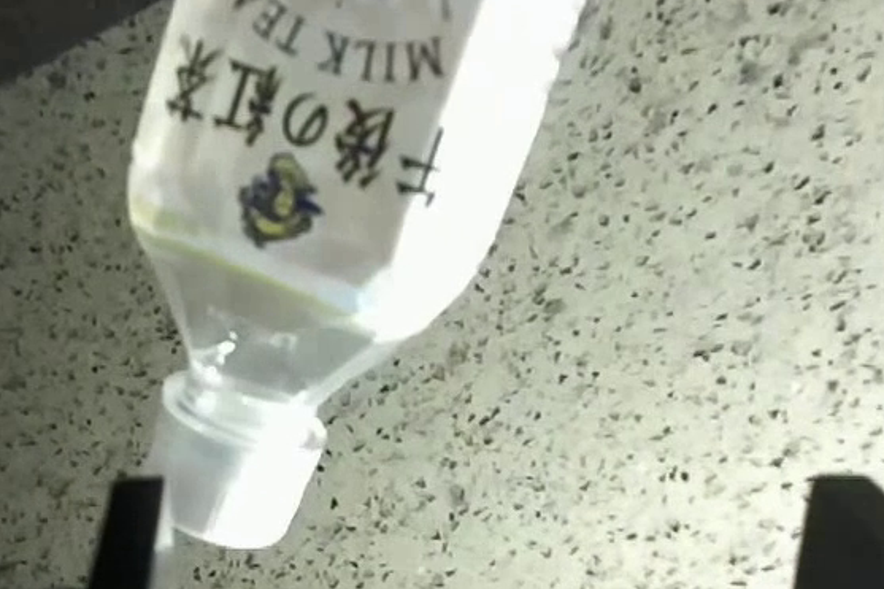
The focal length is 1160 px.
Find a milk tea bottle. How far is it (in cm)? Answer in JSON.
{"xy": [348, 72], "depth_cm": 17.2}
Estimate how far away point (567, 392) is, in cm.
35.5
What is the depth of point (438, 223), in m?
0.18
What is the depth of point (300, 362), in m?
0.20
